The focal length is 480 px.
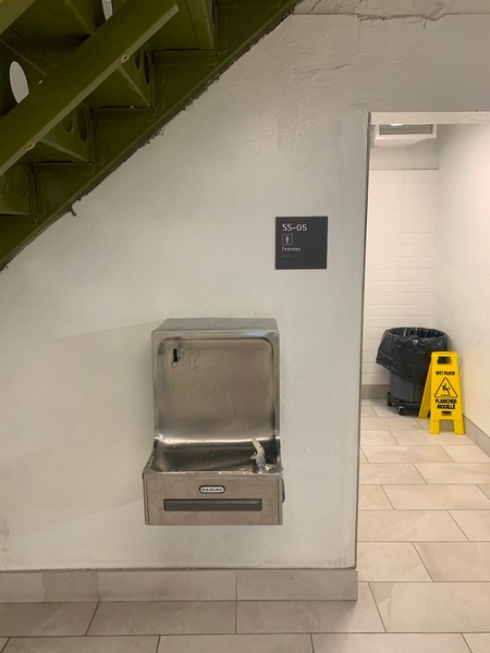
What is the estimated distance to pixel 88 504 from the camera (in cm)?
224

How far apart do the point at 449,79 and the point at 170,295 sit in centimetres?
143

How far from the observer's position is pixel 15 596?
227cm

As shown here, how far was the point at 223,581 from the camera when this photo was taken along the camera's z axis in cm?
226

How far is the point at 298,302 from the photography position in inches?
81.7

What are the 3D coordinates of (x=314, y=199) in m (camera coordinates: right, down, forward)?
(0.29, -0.53, 2.01)

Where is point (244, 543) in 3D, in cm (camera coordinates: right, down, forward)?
(0, 102, 226)

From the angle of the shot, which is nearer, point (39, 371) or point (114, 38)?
point (114, 38)

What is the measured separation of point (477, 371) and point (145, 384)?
2839 mm

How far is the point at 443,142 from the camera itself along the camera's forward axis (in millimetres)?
4461

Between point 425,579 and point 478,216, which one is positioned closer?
point 425,579

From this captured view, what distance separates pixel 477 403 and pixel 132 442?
2.89m

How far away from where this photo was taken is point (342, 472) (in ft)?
7.23

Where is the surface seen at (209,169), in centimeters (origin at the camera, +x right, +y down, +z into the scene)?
(-15, -65, 199)

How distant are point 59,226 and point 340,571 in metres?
1.99

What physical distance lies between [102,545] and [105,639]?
38 centimetres

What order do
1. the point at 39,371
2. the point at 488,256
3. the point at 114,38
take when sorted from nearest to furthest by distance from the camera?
1. the point at 114,38
2. the point at 39,371
3. the point at 488,256

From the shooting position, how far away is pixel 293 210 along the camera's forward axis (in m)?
2.02

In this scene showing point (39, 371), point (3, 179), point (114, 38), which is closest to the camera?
point (114, 38)

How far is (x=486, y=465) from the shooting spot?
11.5 feet

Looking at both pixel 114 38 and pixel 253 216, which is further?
pixel 253 216

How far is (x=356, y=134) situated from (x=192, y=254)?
83 cm

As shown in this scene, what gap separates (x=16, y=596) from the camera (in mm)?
2273
